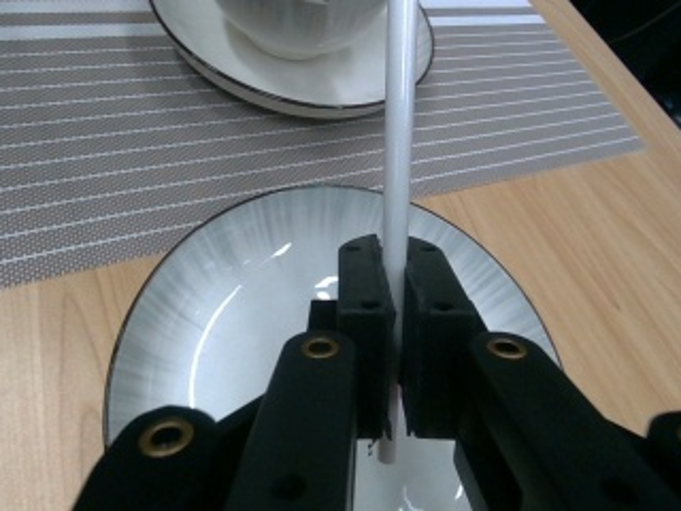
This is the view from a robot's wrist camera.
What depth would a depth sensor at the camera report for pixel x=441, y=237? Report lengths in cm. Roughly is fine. approx. 22 cm
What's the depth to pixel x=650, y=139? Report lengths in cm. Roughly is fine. approx. 38 cm
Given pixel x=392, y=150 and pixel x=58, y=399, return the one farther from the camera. pixel x=58, y=399
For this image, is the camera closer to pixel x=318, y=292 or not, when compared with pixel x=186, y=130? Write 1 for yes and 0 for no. 1
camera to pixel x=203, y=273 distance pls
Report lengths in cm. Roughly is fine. approx. 19 cm
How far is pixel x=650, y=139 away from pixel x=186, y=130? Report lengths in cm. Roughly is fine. approx. 36 cm
